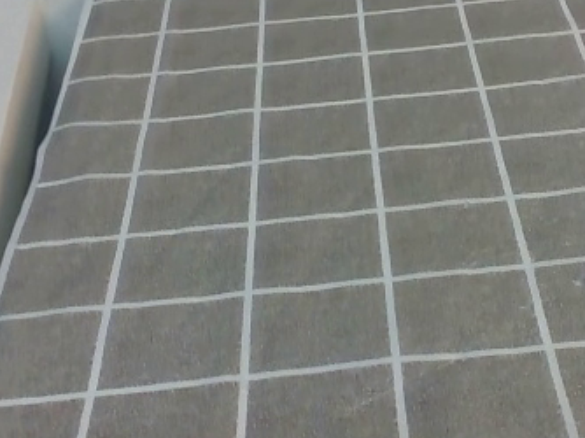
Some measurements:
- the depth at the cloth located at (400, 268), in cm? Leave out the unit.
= 38.2
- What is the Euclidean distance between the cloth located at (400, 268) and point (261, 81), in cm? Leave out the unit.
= 15.0
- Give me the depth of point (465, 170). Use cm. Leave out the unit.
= 42.3
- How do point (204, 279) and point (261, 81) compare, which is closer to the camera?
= point (204, 279)
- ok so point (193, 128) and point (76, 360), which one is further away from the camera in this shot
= point (193, 128)
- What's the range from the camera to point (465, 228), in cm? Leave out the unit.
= 39.5
